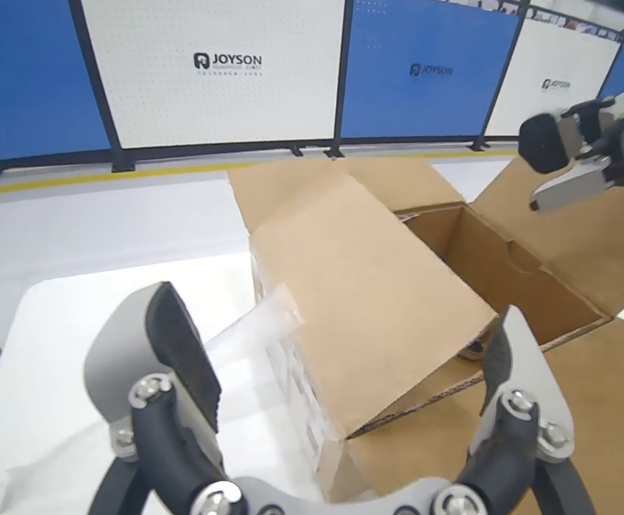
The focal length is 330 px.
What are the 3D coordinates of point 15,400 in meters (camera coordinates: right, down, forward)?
(-0.334, 0.159, 0.357)

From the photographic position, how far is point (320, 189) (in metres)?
0.319

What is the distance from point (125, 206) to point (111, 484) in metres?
2.028

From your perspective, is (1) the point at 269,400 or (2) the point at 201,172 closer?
(1) the point at 269,400

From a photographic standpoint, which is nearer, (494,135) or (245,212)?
(245,212)

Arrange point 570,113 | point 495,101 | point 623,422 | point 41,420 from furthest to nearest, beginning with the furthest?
point 495,101 > point 41,420 > point 570,113 > point 623,422

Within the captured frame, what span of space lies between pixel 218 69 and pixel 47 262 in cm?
144.2

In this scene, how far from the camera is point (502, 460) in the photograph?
60 millimetres

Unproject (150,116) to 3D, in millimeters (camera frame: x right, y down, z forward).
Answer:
(-968, -845, 2091)

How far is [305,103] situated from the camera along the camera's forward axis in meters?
2.389

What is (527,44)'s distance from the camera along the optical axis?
2494mm

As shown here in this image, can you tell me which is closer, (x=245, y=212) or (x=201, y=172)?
(x=245, y=212)

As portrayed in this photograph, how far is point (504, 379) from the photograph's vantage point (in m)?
0.087

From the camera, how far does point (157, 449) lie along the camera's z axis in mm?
64

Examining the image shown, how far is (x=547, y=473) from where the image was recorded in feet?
0.210

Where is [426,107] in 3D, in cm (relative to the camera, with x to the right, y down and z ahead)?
(90.4, -118.8, 261.5)

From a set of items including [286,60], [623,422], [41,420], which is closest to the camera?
[623,422]

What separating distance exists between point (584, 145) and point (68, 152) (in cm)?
247.0

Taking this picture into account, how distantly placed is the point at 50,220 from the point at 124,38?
102.4 cm

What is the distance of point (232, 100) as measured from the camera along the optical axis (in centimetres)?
222.6

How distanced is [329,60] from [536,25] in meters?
1.678

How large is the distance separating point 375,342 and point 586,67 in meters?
3.926

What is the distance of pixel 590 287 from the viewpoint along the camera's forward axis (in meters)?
0.304
